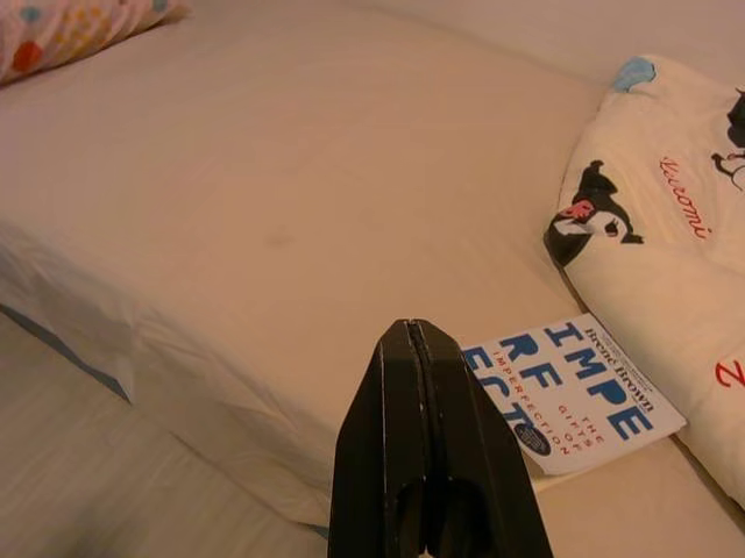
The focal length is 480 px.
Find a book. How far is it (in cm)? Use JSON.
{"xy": [575, 395], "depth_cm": 41.6}
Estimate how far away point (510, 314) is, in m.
0.47
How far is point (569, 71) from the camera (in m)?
0.88
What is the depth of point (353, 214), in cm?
55.3
